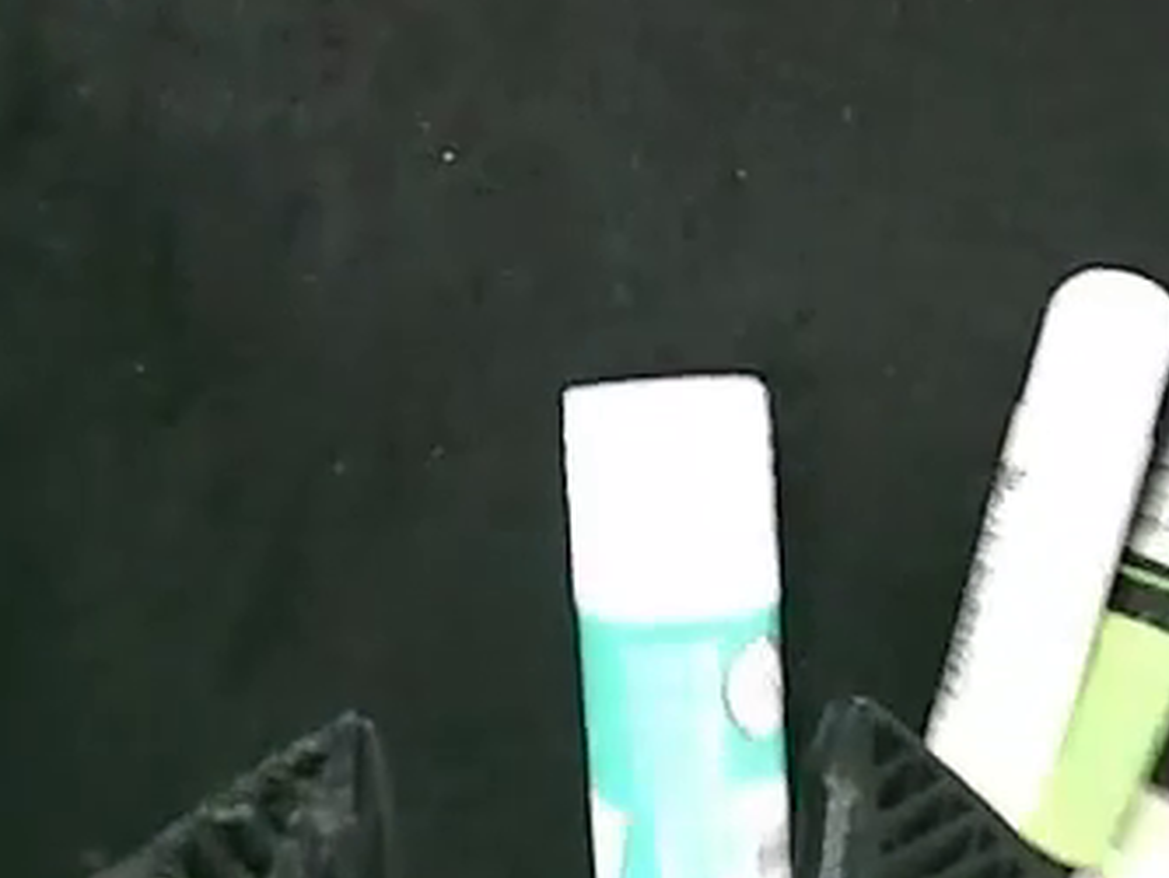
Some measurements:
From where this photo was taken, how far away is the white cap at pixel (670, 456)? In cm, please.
about 14.8cm
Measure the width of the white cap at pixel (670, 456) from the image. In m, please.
about 0.020m
